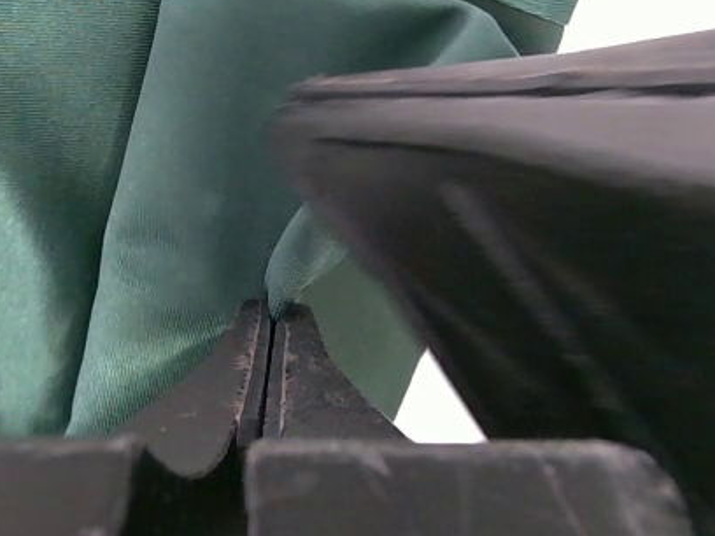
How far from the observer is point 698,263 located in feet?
0.21

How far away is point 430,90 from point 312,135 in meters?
0.02

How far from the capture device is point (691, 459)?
0.245 feet

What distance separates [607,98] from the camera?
0.247 ft

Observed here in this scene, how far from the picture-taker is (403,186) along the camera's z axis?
3.53 inches

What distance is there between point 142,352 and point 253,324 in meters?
0.04

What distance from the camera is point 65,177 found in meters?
0.14

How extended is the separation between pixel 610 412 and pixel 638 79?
0.04 metres

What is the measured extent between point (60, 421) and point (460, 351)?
104 mm

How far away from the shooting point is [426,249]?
0.09m

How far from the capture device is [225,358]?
0.10 m

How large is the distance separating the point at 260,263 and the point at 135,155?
0.113 feet

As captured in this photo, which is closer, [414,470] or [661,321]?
[414,470]

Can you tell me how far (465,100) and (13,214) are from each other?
3.90 inches

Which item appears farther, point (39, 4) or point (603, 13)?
point (603, 13)

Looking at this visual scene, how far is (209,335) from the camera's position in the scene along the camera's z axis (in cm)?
14.8

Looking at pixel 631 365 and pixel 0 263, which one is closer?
pixel 631 365

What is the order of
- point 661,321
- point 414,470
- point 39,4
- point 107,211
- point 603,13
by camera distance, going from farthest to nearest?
point 603,13, point 107,211, point 39,4, point 661,321, point 414,470

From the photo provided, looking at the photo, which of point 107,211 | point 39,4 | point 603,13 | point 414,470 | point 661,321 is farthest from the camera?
point 603,13

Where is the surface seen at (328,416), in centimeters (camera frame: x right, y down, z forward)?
(-0.4, 1.8, 8.4)

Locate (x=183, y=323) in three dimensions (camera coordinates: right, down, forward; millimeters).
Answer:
(-38, 12, 147)

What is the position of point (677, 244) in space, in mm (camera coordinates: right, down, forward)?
(28, -2, 63)

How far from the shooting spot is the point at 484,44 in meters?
0.13
